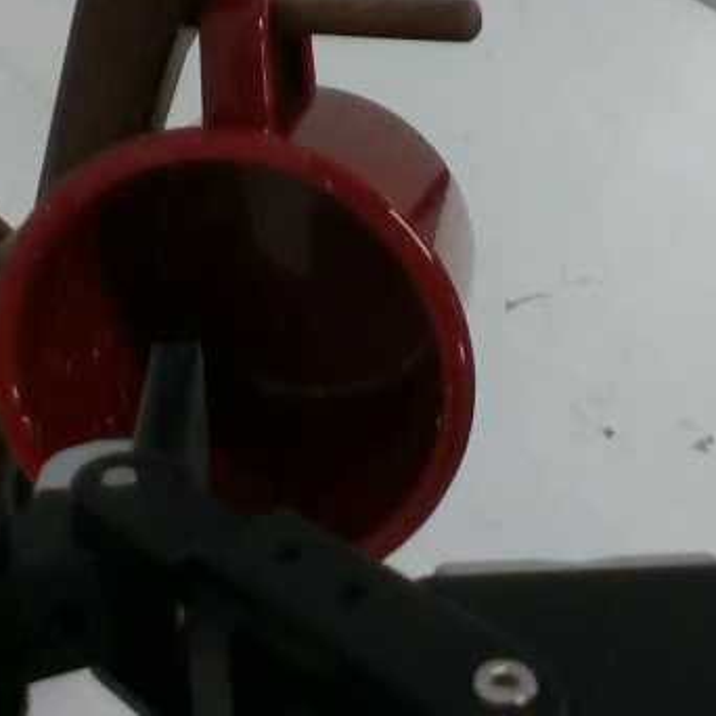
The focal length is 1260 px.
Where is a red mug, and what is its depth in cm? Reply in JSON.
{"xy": [289, 233], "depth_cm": 28.6}
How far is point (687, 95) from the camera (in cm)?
71.7
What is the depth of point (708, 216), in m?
0.666
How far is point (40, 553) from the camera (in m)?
0.132
